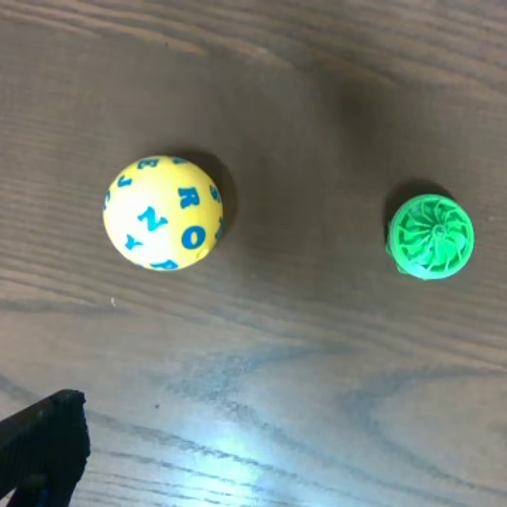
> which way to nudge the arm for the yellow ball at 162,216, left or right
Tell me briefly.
Left for the yellow ball at 162,216.
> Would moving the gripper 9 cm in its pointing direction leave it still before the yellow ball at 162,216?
Yes.
